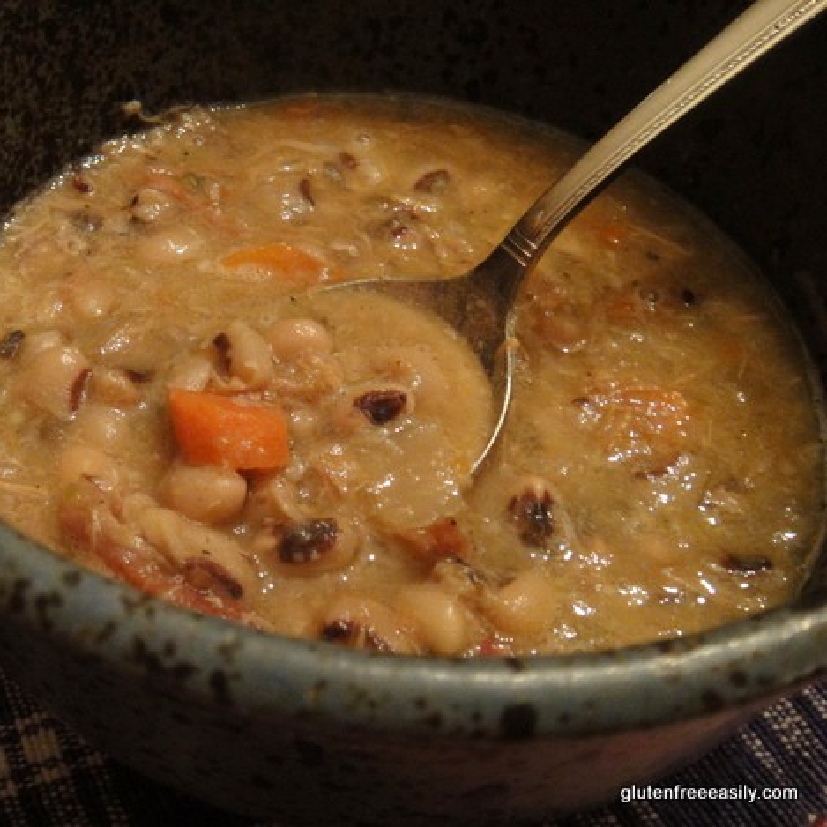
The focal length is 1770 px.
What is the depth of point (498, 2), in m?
0.263
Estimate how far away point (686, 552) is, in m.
0.213
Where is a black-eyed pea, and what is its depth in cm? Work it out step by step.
Position in the image: (198, 547)
Endpoints: (134, 510), (256, 584)
Apparent size = √((256 − 134)² + (584 − 510)²) = 143 px
Physical size ≈ 1.6 cm
Depth = focal length × physical size / apparent size = 1770 × 1.6 / 143 = 19.8 cm
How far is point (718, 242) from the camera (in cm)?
25.9
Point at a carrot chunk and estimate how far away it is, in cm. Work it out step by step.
Position in the image: (228, 431)
Endpoints: (170, 415), (290, 448)
Apparent size = √((290 − 170)² + (448 − 415)²) = 124 px
Physical size ≈ 1.5 cm
Depth = focal length × physical size / apparent size = 1770 × 1.5 / 124 = 21.4 cm
